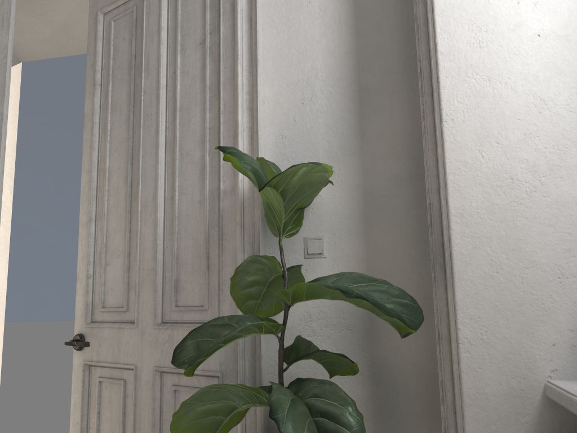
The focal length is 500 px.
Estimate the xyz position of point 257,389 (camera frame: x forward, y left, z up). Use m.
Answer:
(1.41, 0.09, -0.48)

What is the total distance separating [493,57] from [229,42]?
41.9 inches

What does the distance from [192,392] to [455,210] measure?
1.23 m

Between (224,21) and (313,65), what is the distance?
1.48 ft

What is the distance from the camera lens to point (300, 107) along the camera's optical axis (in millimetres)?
1899

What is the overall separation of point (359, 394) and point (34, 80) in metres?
42.3

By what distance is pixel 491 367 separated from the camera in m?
1.29

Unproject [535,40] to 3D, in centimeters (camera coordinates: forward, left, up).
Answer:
(140, -69, 50)

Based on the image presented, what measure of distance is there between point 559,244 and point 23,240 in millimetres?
45037

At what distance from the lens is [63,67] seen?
37.8m

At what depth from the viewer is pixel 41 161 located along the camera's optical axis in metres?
39.9

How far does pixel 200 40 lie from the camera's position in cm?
216

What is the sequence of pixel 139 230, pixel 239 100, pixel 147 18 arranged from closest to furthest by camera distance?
1. pixel 239 100
2. pixel 139 230
3. pixel 147 18

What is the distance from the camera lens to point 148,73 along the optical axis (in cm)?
231

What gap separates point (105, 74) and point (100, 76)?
1.5 inches

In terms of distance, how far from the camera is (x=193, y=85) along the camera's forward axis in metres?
2.16

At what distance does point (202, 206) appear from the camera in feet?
6.68

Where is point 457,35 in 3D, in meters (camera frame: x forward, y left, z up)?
(1.45, -0.49, 0.54)

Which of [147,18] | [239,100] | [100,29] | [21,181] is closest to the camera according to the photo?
[239,100]

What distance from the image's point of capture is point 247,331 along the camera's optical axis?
4.39ft

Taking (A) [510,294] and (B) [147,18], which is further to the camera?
(B) [147,18]

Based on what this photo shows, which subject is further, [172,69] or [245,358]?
[172,69]
